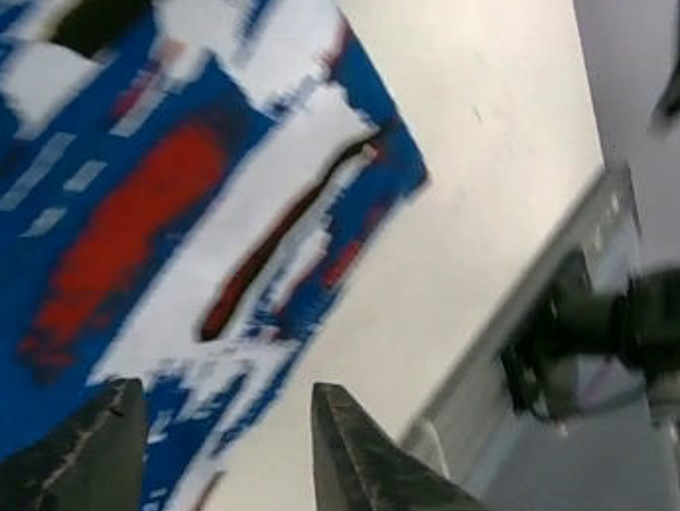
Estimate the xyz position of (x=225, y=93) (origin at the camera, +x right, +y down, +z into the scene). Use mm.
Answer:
(-46, -64, 308)

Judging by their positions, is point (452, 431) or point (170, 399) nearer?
point (170, 399)

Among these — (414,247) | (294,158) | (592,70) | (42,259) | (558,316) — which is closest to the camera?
(42,259)

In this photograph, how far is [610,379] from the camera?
34.55 inches

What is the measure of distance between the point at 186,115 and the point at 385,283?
0.257 m

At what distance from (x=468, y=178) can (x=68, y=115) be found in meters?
0.417

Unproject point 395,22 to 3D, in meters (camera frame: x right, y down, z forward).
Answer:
(0.036, -0.159, 0.552)

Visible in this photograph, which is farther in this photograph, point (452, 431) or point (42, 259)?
point (452, 431)

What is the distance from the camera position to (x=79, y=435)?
0.105 metres

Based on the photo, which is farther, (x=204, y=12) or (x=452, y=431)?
(x=452, y=431)

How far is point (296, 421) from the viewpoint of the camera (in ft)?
1.438

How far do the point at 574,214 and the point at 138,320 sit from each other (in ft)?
2.088

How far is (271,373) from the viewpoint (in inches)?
11.39

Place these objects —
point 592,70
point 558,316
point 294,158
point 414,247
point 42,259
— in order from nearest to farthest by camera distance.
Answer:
point 42,259 → point 294,158 → point 414,247 → point 558,316 → point 592,70

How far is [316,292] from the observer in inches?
13.08

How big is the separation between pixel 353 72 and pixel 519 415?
417 millimetres

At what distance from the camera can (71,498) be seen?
0.088m

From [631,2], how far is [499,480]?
518 mm

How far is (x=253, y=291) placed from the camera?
1.000 ft

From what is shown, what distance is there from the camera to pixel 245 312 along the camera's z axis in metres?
0.299

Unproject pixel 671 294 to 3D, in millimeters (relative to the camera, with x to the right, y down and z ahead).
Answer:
(267, 33, 659)

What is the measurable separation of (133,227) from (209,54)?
8.1cm

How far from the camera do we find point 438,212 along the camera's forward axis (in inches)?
23.17
